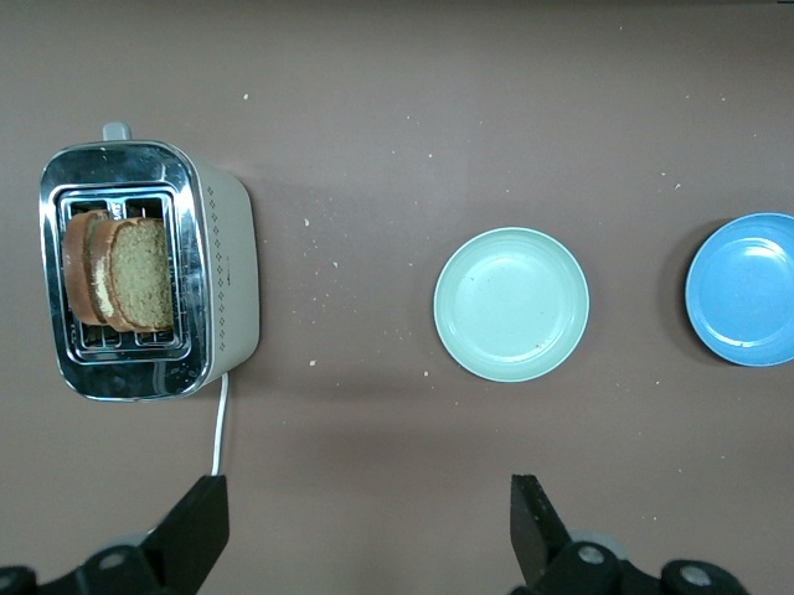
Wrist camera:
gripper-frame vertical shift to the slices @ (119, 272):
Up: 7 centimeters
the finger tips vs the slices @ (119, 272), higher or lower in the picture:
Lower
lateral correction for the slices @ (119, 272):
Left: 24 centimeters
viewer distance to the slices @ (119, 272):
42 centimeters
